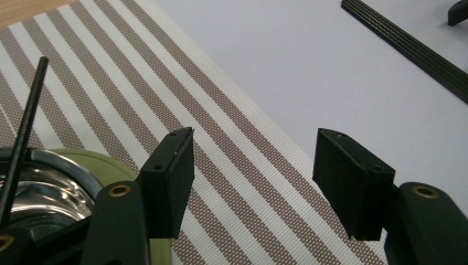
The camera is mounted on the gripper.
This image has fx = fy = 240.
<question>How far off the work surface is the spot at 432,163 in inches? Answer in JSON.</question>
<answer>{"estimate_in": 0.0}</answer>
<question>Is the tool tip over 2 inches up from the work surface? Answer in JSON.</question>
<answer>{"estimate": true}</answer>
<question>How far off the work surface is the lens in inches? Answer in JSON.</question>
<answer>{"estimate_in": 6.9}</answer>
